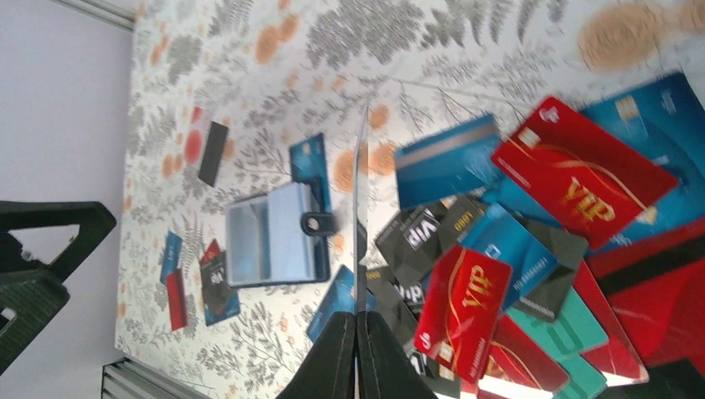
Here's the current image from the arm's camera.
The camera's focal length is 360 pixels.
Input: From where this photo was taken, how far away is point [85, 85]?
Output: 0.716 m.
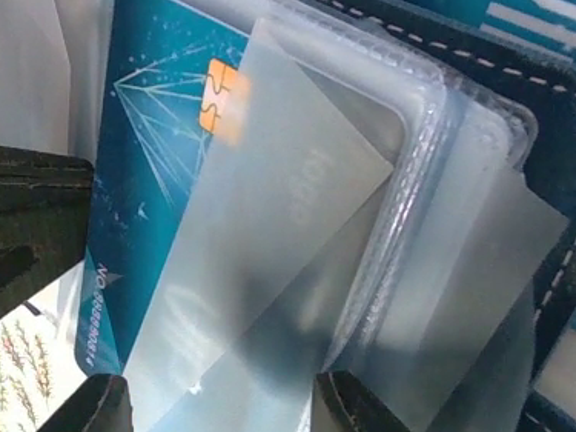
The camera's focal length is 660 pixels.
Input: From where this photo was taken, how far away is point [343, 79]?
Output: 0.081 m.
